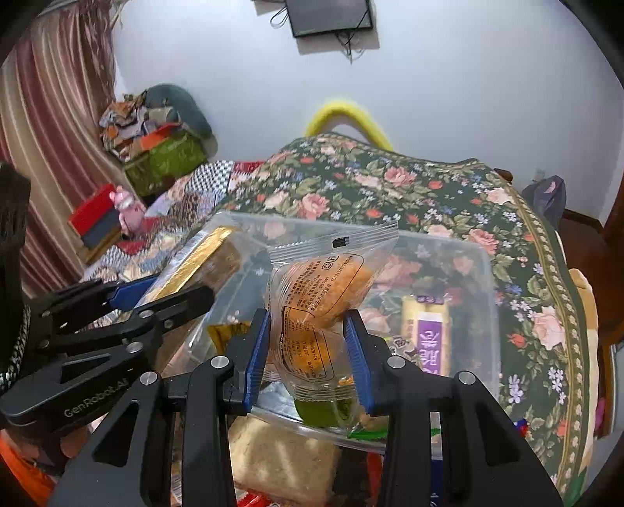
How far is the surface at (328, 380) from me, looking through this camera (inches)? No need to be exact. 4in.
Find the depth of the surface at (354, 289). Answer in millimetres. 118mm.
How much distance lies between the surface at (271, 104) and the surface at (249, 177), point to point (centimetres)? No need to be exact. 99cm.
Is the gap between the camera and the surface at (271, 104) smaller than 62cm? No.
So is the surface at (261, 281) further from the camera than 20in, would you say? No.
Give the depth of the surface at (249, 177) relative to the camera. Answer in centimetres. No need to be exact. 50cm.
